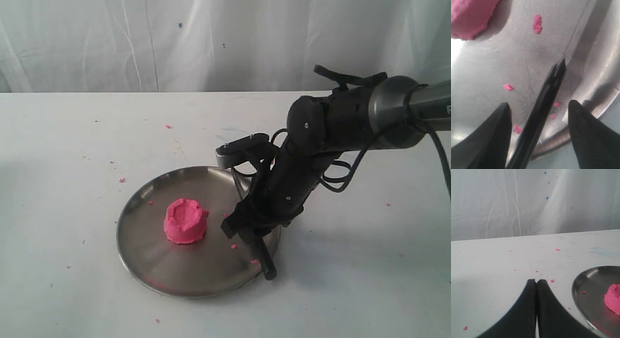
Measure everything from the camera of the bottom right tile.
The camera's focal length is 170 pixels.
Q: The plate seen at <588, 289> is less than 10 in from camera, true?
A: no
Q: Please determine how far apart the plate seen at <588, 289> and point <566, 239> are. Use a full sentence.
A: The estimated distance from point <566, 239> to the plate seen at <588, 289> is 14.1 in.
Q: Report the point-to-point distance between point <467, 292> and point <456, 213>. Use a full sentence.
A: As the crow flies, point <467, 292> to point <456, 213> is 19.8 in.
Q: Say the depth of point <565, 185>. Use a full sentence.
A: Point <565, 185> appears at a camera distance of 30.7 in.
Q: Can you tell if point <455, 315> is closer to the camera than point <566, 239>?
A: yes
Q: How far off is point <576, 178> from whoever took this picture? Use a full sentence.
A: Point <576, 178> lies at roughly 30.2 in from the camera.
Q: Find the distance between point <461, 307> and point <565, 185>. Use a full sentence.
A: Going straight from point <461, 307> to point <565, 185> covers 25.6 in.
